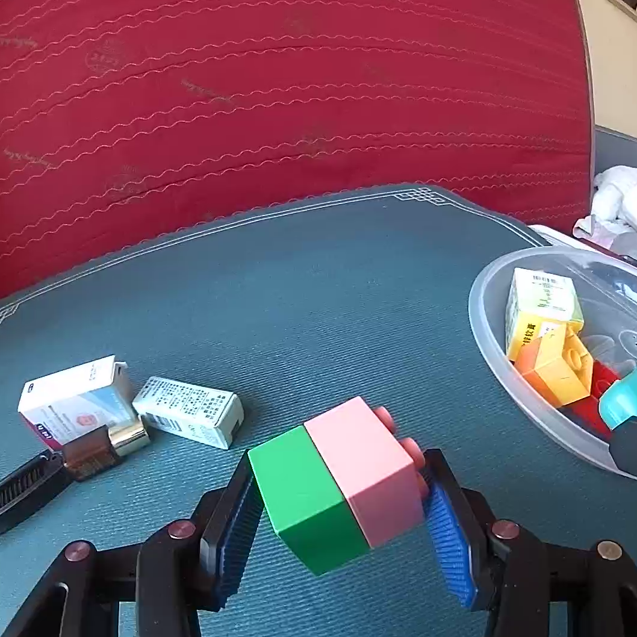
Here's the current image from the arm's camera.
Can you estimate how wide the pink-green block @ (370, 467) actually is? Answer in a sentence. The real-world width of the pink-green block @ (370, 467) is close to 1.9 centimetres.
